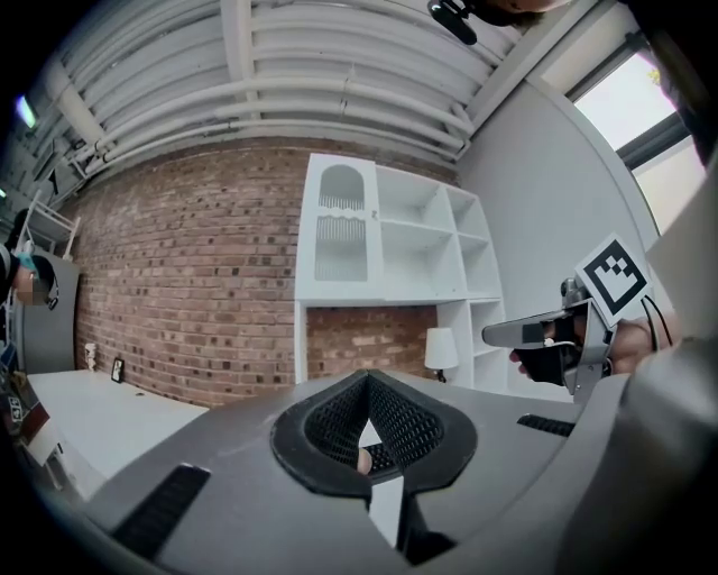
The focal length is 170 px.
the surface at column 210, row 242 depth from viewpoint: 72.3 cm
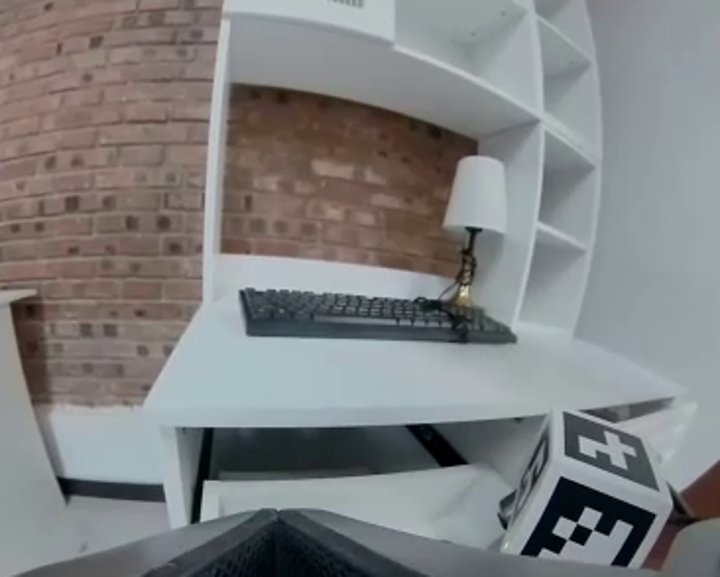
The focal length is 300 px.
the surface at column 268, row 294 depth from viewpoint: 39.6 cm
